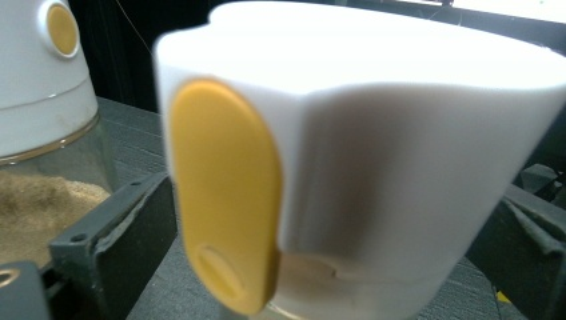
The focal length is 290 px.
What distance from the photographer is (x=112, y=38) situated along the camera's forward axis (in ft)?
4.14

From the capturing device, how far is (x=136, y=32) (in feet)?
4.29

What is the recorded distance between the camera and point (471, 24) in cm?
137.4

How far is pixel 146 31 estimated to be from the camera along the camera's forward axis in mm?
1335
